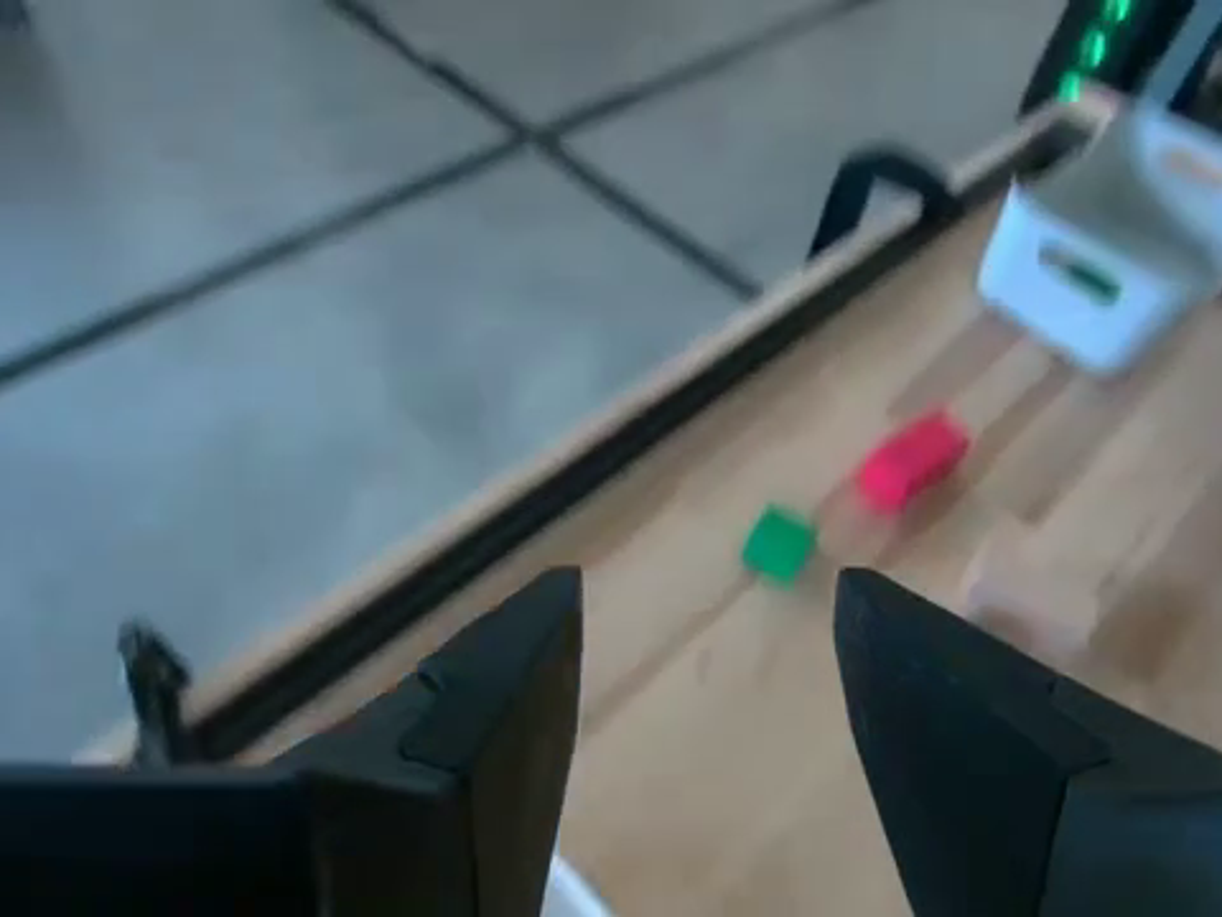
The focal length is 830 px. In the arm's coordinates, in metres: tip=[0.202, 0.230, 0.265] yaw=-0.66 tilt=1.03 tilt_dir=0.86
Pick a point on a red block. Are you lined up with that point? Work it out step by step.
Red block: at (915, 457)
Where the gripper would land if lowered vertically: below the picture
Gap right in the picture ~ 0.159 m
Gap up in the picture ~ 0.241 m
Picture right, in the arm's axes = (cos(yaw), sin(yaw)) = (cos(-0.66), sin(-0.66)) = (0.790, -0.613)
Picture up, in the arm's axes = (-sin(yaw), cos(yaw)) = (0.613, 0.790)
Move = gap right * picture right + gap up * picture up = 0.159 * (0.790, -0.613) + 0.241 * (0.613, 0.790) = (0.273, 0.093) m
Target = tip + move = (0.202, 0.230) + (0.273, 0.093) = (0.475, 0.323) m
Length of the move = sqrt(0.273**2 + 0.093**2) = 0.288 m
Lined up (within 0.02 m)? 0.288 >= 0.02, so no
